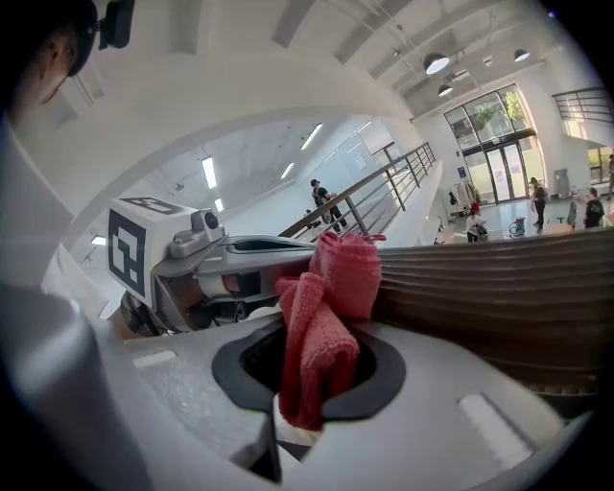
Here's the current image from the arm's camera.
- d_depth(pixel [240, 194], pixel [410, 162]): 270 centimeters.
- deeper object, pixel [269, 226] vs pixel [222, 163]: Pixel [269, 226].
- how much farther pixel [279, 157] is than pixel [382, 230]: 350 centimeters.
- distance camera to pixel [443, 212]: 524 centimeters.
